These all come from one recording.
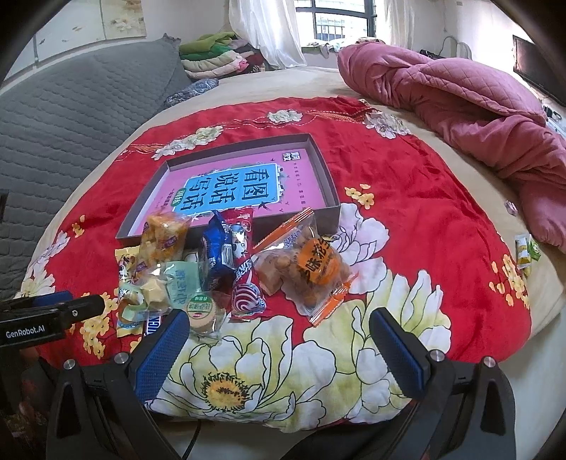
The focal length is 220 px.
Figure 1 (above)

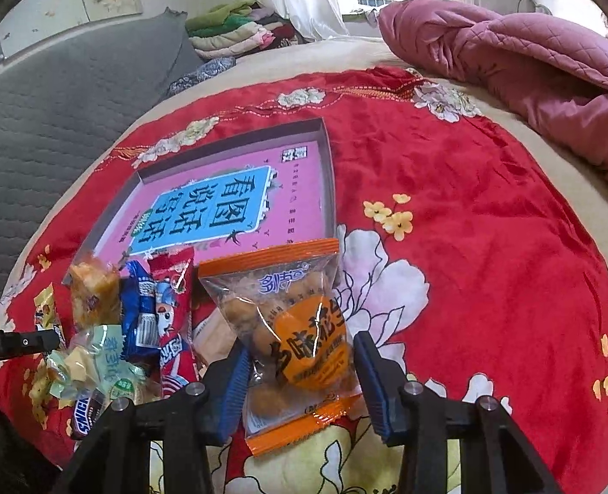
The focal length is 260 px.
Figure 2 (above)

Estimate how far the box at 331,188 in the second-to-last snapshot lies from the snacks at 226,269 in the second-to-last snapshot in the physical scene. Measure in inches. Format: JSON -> {"answer_in": 6.3}
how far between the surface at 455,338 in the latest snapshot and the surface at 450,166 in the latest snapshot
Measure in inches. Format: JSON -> {"answer_in": 7.4}
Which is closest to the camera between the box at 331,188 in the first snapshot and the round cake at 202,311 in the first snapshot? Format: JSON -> {"answer": "round cake"}
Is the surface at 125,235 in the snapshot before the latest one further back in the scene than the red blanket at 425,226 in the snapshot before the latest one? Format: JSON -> {"answer": true}
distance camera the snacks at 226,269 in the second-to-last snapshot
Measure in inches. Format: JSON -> {"answer_in": 7.3}
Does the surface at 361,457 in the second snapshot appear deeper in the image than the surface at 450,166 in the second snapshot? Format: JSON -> {"answer": false}
